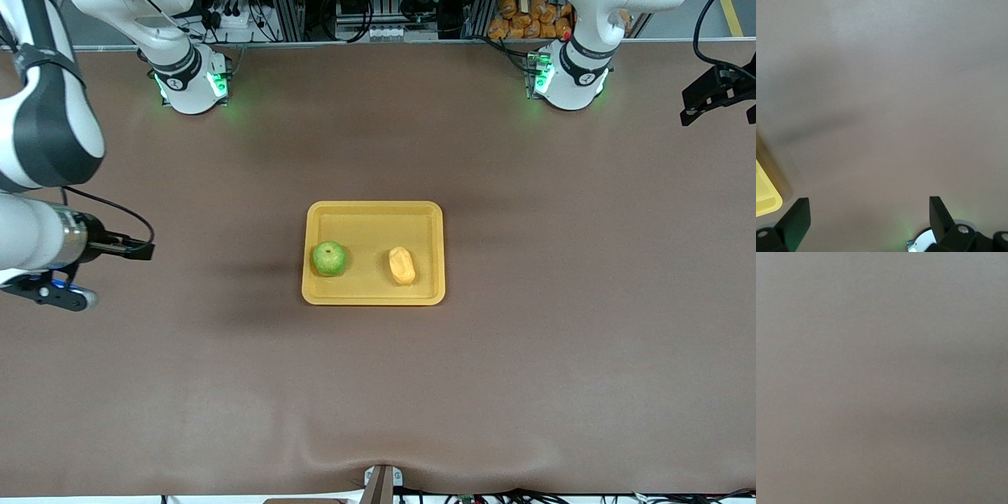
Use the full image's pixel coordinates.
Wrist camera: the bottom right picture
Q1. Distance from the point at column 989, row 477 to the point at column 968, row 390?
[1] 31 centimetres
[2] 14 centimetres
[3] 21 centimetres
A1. 2

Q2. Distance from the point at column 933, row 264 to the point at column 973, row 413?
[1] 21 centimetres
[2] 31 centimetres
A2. 1

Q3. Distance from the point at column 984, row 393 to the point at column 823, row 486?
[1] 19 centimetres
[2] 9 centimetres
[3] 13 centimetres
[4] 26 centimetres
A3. 4

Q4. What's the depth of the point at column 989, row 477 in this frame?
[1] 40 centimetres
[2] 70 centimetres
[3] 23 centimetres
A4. 2

